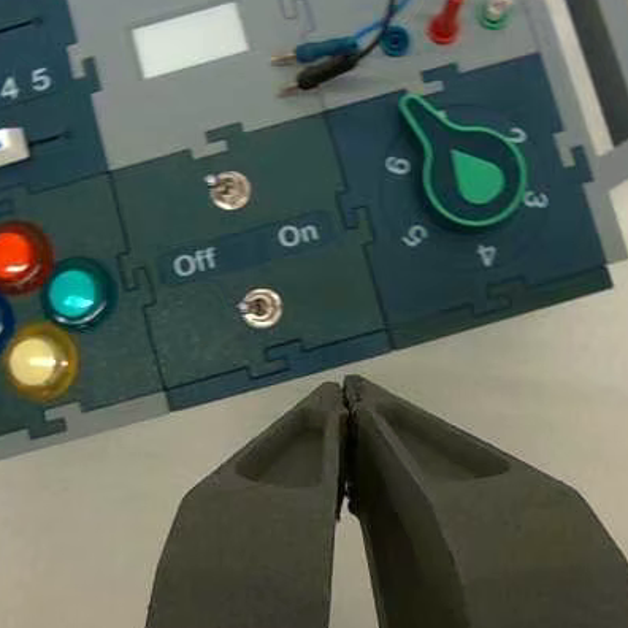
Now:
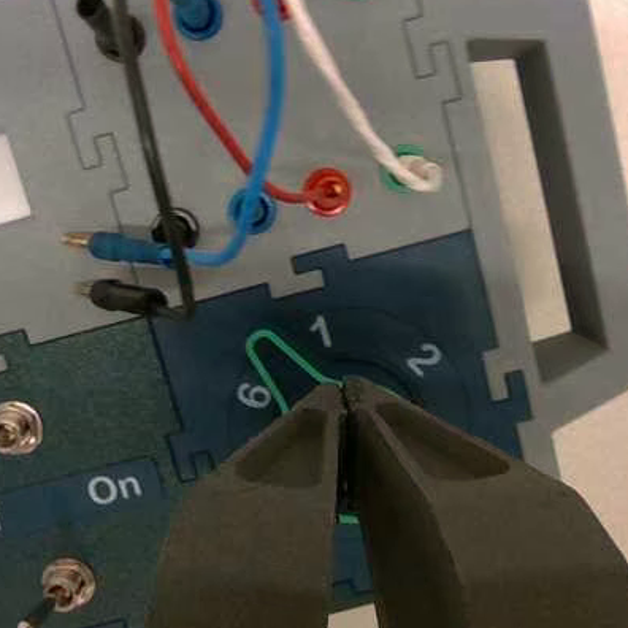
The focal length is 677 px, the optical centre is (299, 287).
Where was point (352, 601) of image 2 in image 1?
[473, 321]
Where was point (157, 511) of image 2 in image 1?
[328, 252]
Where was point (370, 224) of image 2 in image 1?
[471, 50]
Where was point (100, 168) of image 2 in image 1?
[297, 19]
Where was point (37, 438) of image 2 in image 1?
[245, 198]
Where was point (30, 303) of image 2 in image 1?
[246, 104]
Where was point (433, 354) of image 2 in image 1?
[520, 135]
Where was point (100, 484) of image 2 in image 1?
[288, 231]
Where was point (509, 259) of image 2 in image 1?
[566, 71]
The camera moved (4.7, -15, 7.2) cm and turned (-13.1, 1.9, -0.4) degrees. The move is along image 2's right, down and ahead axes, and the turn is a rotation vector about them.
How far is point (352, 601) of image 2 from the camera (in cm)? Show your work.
Same point in image 1: (473, 321)
Lens distortion: small
Without the rotation = (473, 321) rotated by (13.1, -1.9, 0.4) degrees = (452, 166)
Parallax in y = 166 - 601 = -435 px
Pixels from centre = 166 - 287 = -121 px
Depth = (focal length · move down - pixels from centre · move ahead) / parallax = (677 · (-15) - (-121) · 7.2) / (-435) = (-10155 - (-871.2)) / (-435) = -9283.8 / (-435) = 21.3 cm
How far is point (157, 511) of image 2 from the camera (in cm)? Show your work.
Same point in image 1: (328, 252)
Lens distortion: small
Without the rotation = (328, 252) rotated by (13.1, -1.9, 0.4) degrees = (307, 92)
Parallax in y = 92 - 511 = -419 px
Pixels from centre = 92 - 287 = -195 px
Depth = (focal length · move down - pixels from centre · move ahead) / parallax = (677 · (-15) - (-195) · 7.2) / (-419) = (-10155 - (-1404)) / (-419) = -8751 / (-419) = 20.9 cm
